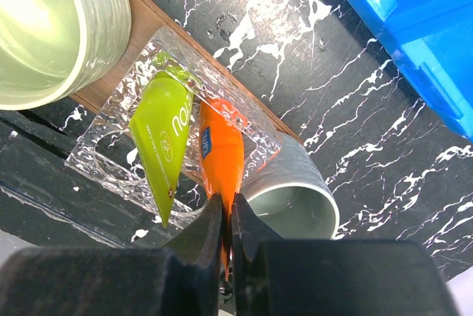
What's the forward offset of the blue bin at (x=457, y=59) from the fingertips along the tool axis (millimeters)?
About 173 mm.
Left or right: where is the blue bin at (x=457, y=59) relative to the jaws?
Right.
